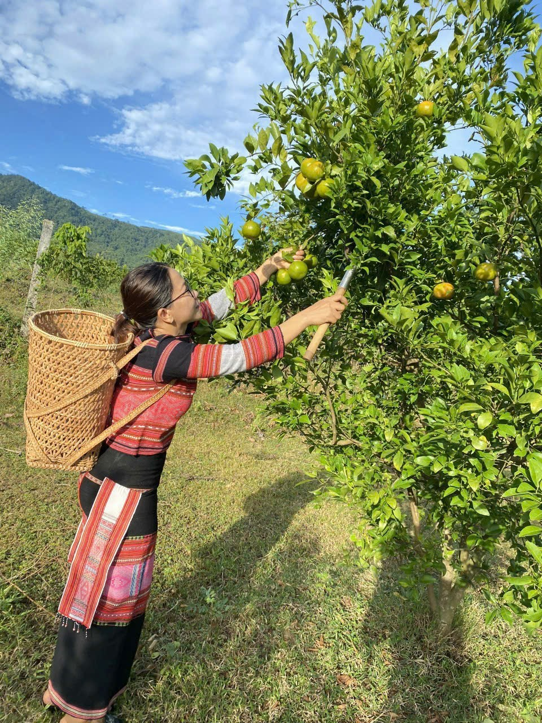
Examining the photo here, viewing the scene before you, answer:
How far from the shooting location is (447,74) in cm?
202

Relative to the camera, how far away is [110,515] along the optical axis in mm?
1887

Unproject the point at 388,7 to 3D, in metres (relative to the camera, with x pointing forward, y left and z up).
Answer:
(2.02, -0.52, 1.58)

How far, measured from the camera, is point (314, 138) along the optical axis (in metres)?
1.72

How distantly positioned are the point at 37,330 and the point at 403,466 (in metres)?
1.43

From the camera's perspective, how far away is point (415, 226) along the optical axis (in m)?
1.83

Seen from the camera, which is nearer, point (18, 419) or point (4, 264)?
point (18, 419)

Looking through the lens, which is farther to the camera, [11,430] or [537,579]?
[11,430]

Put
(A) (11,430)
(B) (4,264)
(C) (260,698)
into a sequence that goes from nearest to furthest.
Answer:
(C) (260,698) → (A) (11,430) → (B) (4,264)

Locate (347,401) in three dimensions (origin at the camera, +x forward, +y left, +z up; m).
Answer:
(2.11, -0.36, -0.19)

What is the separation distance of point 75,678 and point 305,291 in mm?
1984

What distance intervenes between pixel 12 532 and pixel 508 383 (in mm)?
3716

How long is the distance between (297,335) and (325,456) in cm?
67

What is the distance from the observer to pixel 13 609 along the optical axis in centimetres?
278

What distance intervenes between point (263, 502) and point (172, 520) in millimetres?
1028

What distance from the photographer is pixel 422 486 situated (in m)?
2.64

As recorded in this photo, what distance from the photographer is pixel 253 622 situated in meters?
2.96

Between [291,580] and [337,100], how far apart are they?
3.17 meters

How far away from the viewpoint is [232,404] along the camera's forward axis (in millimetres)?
7934

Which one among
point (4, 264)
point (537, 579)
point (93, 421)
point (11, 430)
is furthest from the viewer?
point (4, 264)

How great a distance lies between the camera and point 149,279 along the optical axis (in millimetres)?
1744

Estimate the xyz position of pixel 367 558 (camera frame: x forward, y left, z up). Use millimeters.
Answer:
(2090, -445, -909)
